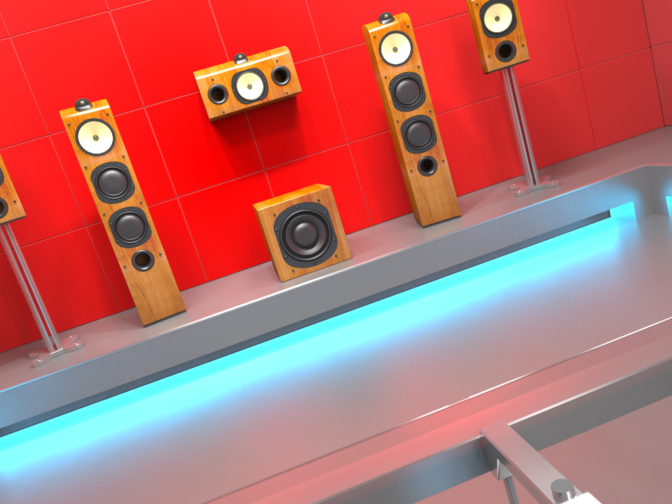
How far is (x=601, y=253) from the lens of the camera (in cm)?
256

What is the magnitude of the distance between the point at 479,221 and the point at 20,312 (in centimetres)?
243

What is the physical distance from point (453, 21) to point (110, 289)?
2.44m

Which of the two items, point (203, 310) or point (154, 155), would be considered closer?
point (203, 310)

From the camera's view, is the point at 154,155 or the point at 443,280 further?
the point at 154,155

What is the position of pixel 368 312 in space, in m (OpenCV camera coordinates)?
(0.15, 0.29, 2.73)

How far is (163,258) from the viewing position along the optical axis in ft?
8.81

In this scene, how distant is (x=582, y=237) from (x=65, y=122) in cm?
244

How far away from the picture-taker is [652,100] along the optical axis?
365cm

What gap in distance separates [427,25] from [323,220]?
140cm

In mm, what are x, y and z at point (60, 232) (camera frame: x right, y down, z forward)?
(-1461, -103, 3082)

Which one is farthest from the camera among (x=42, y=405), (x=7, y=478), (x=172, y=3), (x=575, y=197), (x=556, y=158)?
(x=556, y=158)

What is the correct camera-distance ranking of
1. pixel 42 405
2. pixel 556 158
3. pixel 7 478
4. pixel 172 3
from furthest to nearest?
pixel 556 158
pixel 172 3
pixel 42 405
pixel 7 478

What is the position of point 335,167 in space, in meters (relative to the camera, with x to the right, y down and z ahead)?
(-0.01, -0.48, 3.32)

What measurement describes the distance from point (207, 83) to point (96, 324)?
1.38 meters

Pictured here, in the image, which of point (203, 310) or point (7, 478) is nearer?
point (7, 478)

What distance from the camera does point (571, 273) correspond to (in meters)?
2.44

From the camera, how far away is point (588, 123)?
3.59 m

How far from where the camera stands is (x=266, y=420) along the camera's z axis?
1981 mm

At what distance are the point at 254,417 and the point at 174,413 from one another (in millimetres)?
425

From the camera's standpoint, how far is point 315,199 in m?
2.70

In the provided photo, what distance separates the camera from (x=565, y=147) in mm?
3580

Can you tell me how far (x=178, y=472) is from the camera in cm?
181
